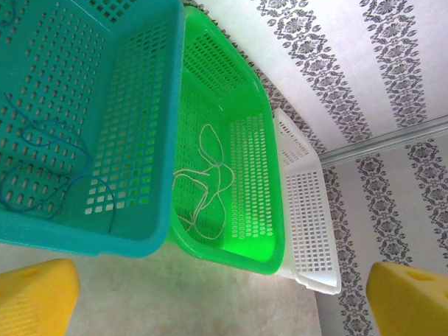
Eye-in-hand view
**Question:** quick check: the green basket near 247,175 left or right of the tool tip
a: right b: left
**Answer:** a

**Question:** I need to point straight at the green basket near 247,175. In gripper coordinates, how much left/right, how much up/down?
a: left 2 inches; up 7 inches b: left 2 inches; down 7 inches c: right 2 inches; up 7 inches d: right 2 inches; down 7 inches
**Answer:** d

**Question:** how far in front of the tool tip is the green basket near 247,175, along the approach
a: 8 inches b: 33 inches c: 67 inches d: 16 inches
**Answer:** d

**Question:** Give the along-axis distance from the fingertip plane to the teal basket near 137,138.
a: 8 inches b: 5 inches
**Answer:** a

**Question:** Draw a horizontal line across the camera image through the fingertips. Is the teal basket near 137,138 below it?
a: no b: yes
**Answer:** a

